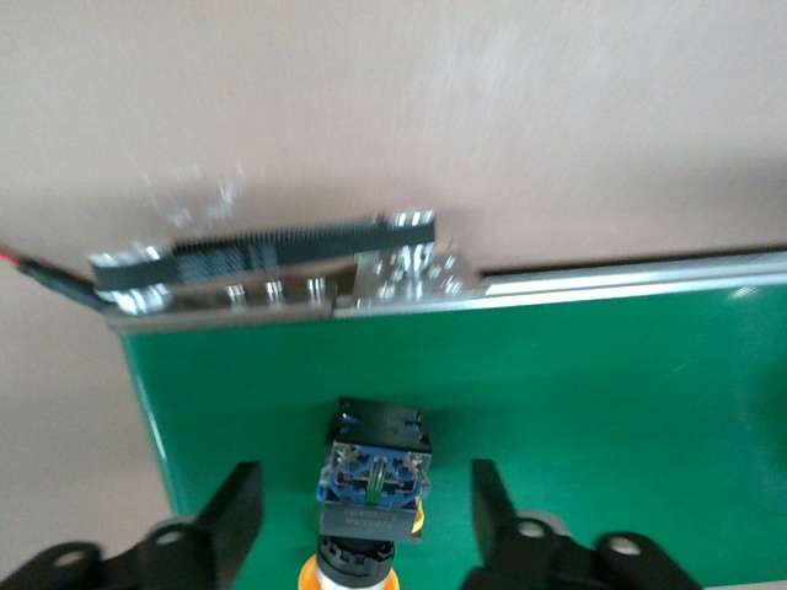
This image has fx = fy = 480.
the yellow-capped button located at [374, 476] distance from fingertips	4 mm
